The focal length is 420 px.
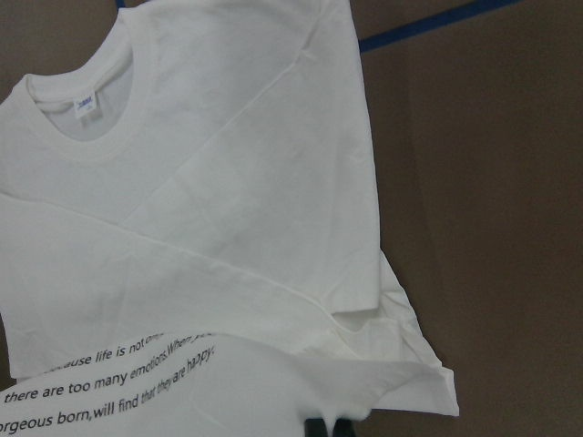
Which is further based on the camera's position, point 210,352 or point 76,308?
point 76,308

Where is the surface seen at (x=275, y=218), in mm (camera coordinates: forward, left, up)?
(375, 15, -1)

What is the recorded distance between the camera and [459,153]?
325 mm

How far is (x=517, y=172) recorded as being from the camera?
313mm

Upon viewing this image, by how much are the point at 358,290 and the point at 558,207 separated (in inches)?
6.47

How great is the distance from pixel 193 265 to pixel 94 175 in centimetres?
14.7

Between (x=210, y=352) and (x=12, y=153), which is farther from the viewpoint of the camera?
(x=12, y=153)

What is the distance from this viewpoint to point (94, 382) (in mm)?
236

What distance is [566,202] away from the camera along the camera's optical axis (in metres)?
0.305

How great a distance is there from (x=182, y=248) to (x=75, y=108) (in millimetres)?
189

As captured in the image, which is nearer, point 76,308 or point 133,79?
point 133,79

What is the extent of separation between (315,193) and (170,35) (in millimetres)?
203

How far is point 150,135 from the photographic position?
0.414 metres

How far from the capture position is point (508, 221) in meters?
0.320

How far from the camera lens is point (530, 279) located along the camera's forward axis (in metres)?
0.319

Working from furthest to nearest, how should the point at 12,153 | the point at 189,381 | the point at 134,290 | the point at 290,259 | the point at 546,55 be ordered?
the point at 12,153 → the point at 134,290 → the point at 290,259 → the point at 546,55 → the point at 189,381

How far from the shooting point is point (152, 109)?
409 mm

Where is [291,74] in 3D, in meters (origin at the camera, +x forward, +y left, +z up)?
(0.352, 0.001, 0.120)

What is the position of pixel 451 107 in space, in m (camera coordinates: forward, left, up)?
(0.323, -0.122, 0.084)

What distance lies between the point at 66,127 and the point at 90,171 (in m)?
0.055

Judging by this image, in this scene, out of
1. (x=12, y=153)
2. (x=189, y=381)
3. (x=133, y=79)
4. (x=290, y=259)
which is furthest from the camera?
(x=12, y=153)

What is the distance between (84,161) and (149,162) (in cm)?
8.5

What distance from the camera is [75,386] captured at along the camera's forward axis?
237 millimetres
